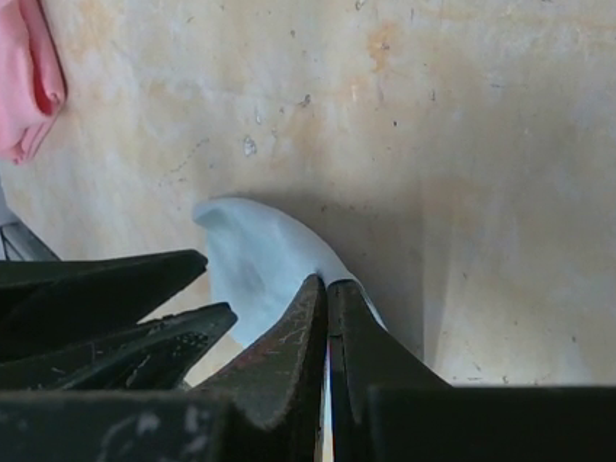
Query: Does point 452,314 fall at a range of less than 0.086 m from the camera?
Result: No
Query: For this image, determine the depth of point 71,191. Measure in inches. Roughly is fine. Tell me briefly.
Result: The range from the camera to point 71,191 is 17 in.
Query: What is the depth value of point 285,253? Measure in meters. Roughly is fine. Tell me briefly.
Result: Looking through the camera, point 285,253 is about 0.21 m away.
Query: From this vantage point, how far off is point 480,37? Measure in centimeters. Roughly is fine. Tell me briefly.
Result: Point 480,37 sits 13 cm from the camera.
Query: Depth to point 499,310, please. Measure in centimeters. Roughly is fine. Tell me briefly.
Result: Point 499,310 sits 15 cm from the camera.
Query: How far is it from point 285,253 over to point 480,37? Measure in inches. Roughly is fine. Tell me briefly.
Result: Taking depth into account, point 285,253 and point 480,37 are 4 in apart.
